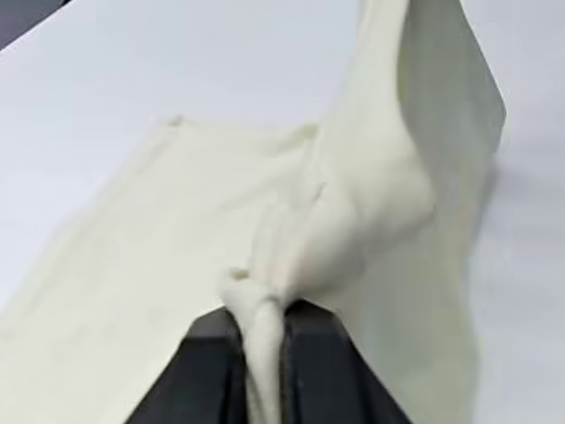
Q: Depth estimate for the surface at (219, 354), please. Tell me briefly.
A: 66 mm or so.
Q: Does the surface at (356, 221) appear deeper in the image than the surface at (130, 304)?
A: no
Q: What is the distance between the camera and the surface at (36, 406)? Tell me briefly.
A: Estimated at 258 mm.
Q: Depth reading at the surface at (504, 351)? Tell me briefly.
A: Around 237 mm.
